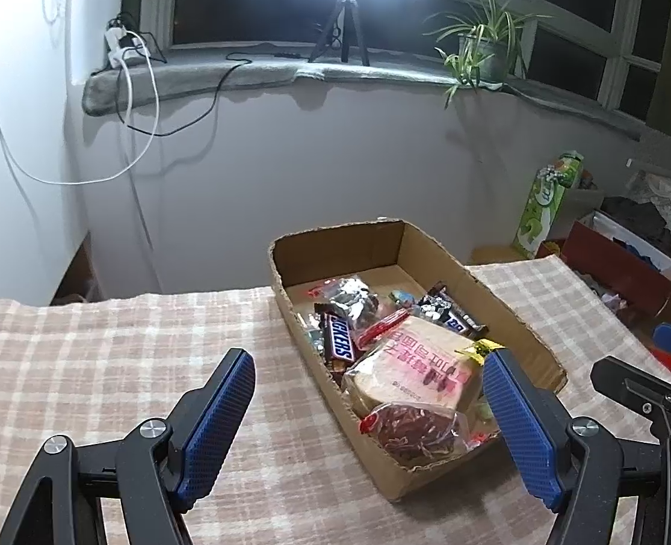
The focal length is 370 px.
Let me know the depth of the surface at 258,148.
67.6 cm

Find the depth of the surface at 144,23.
94.9 cm

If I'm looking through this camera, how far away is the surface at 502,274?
44.5 cm

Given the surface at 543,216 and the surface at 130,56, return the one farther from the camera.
the surface at 543,216

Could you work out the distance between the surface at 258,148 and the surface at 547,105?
69.0 cm

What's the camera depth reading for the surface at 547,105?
73.3 cm

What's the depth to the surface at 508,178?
84.5 cm

